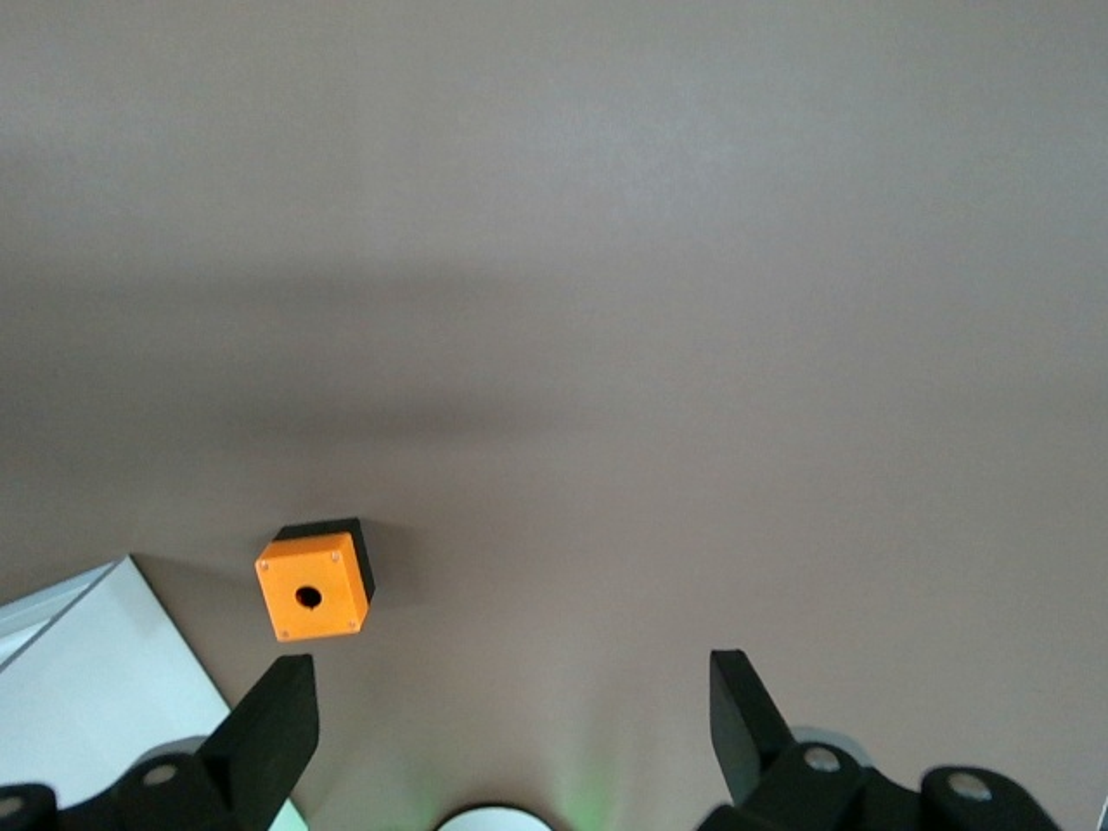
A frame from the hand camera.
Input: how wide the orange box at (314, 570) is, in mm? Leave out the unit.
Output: 90
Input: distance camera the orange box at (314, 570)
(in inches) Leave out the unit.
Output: 21.3
